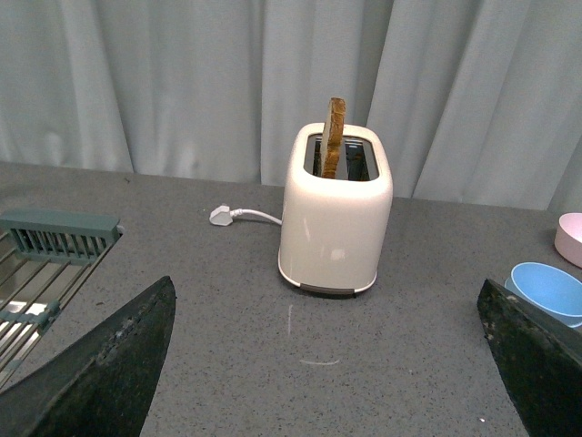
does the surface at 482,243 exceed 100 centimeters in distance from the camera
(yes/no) no
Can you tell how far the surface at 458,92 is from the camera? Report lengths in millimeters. ~594 millimeters
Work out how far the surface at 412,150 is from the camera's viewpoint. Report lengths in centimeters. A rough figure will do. ~68 centimeters
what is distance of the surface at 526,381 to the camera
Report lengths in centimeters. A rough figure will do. ~8 centimeters
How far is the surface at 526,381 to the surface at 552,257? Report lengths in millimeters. ~640 millimeters
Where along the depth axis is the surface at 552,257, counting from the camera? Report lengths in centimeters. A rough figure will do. ~60 centimeters
